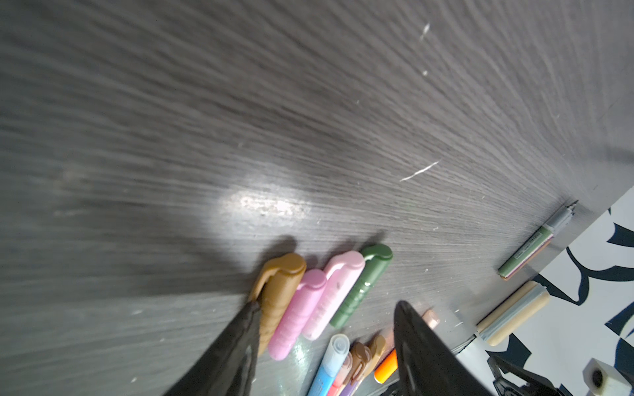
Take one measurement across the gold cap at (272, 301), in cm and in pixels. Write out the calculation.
True size ≈ 1.8 cm
Edges: (251, 291), (286, 309)
Apparent size = √((286 - 251)² + (309 - 291)²) = 39 px
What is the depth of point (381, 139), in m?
0.09
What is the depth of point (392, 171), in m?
0.10
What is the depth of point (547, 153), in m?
0.17
